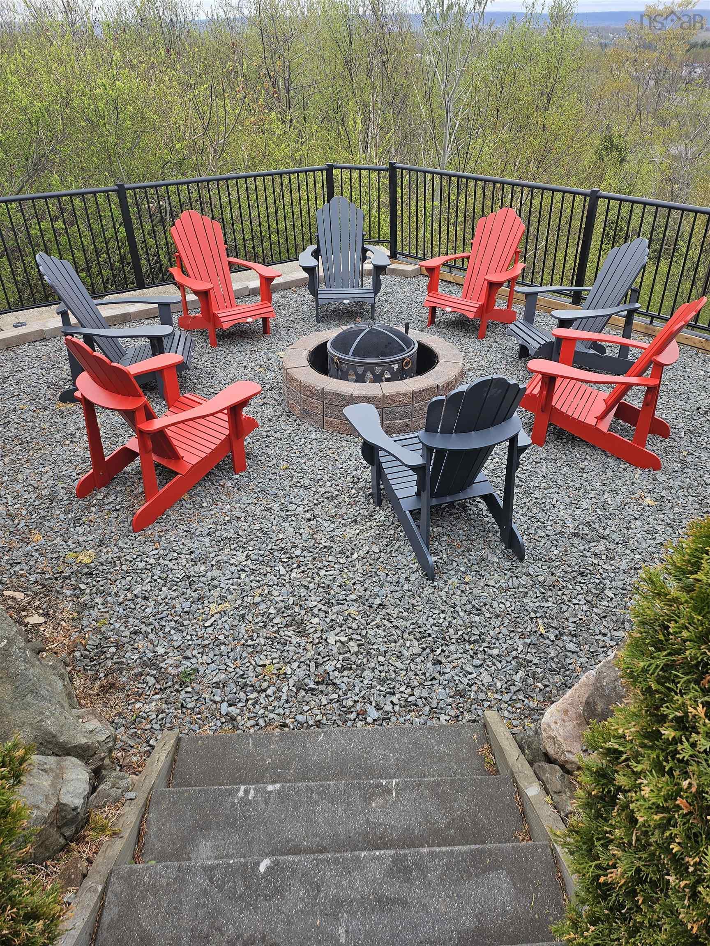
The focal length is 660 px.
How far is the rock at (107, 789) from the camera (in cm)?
212.9
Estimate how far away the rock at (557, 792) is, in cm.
213.7
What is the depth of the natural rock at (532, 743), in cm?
238.8
